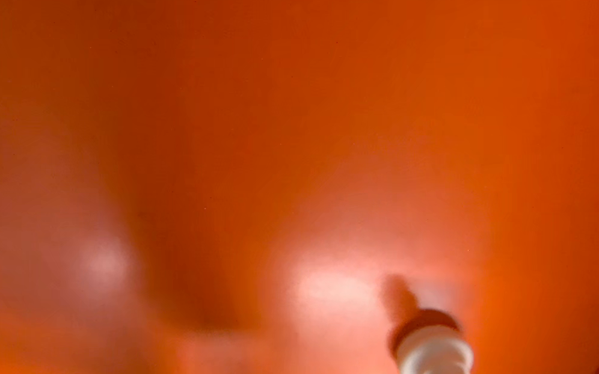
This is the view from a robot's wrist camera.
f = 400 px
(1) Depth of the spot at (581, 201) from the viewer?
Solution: 8.9 centimeters
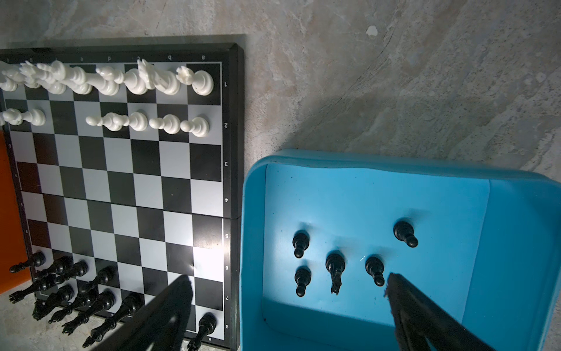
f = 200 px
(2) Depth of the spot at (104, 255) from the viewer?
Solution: 22.1 centimeters
